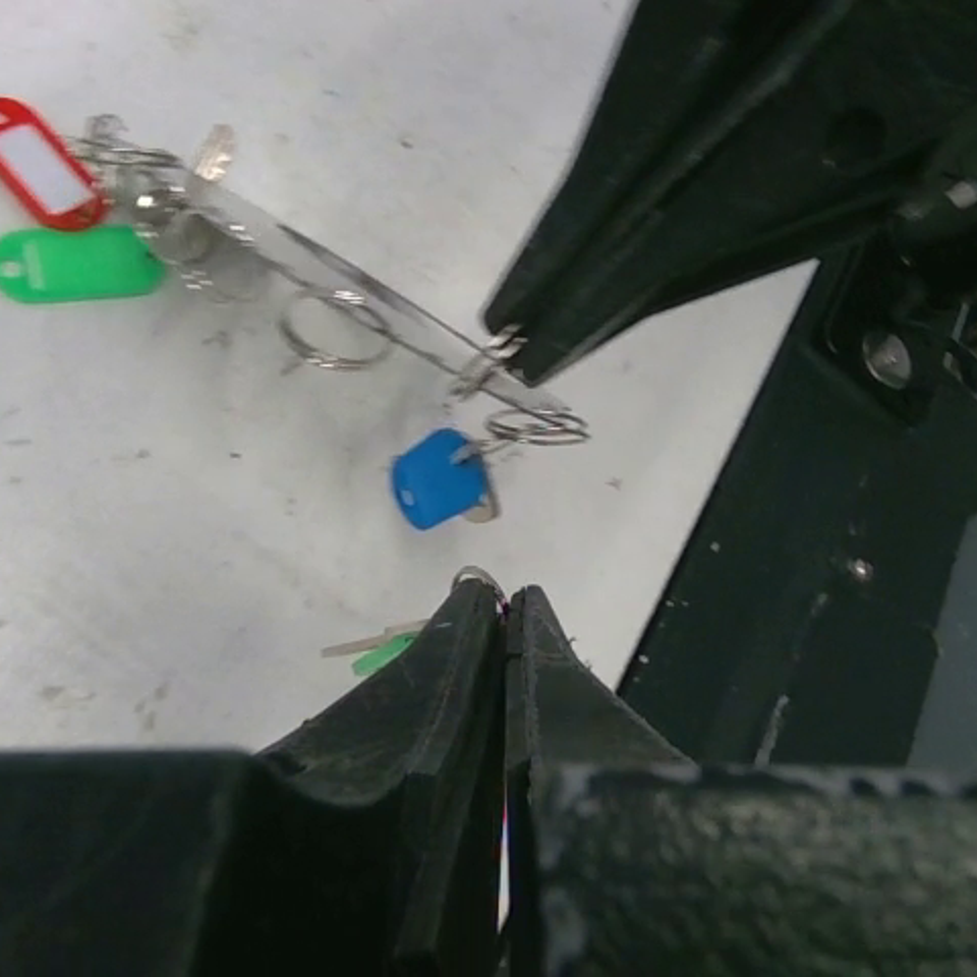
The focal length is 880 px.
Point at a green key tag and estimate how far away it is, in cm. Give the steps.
Pixel: (51, 265)
Endpoints: (74, 233), (76, 300)
Size in the image = sqrt((76 - 74)^2 + (300 - 233)^2) = 67 px
True size ≈ 2.1 cm
Distance = focal length * true size / size in the image = 880 * 2.1 / 67 = 27.6 cm
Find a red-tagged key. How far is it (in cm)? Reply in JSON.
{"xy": [9, 133], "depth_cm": 26.4}
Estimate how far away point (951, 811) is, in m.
0.032
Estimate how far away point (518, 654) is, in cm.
10.9
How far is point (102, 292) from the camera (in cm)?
26.4
